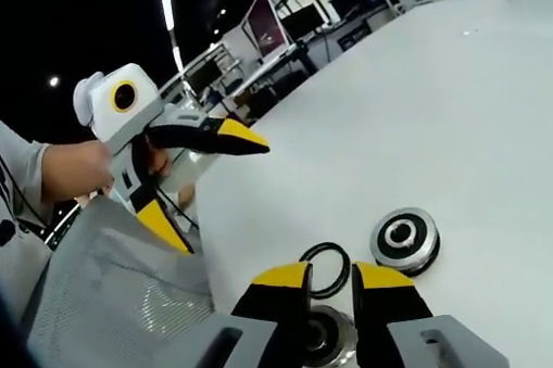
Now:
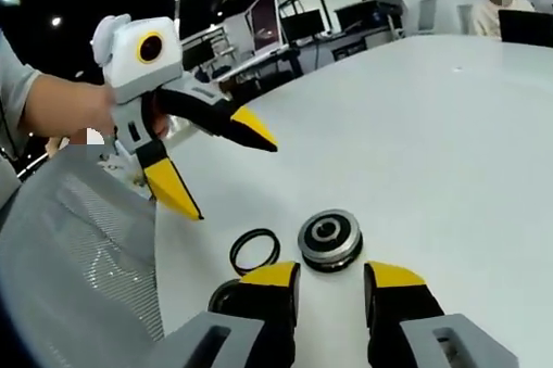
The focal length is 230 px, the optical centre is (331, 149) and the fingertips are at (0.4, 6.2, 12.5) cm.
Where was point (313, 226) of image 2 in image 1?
[385, 231]
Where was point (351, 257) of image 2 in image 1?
[430, 258]
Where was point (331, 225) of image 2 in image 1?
[405, 227]
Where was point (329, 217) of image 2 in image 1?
[401, 218]
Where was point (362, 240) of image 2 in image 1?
[439, 238]
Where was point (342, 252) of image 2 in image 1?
[423, 255]
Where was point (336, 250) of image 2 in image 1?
[416, 254]
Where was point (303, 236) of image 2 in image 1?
[376, 243]
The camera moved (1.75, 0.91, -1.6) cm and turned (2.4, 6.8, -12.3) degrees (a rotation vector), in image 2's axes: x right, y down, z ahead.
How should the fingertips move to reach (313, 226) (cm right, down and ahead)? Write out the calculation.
Same point in image 1: (385, 231)
Lens distortion: too large to triangulate
Depth ≈ 15.2 cm
Right of the camera ≈ -1.3 cm
Down from the camera ≈ 5.3 cm
Offset = (right, down, depth) - fingertips = (-1.3, 5.3, 15.2) - (0.4, 6.2, 12.5) = (-1.7, -0.9, 2.7) cm
Between the fingers? no
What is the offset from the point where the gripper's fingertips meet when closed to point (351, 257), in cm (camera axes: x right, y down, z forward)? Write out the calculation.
Same point in image 1: (430, 258)
Lens distortion: too large to triangulate
Depth ≈ 13.5 cm
Right of the camera ≈ 1.3 cm
Down from the camera ≈ 6.9 cm
Offset = (right, down, depth) - fingertips = (1.3, 6.9, 13.5) - (0.4, 6.2, 12.5) = (0.9, 0.7, 1.0) cm
Between the fingers? maybe
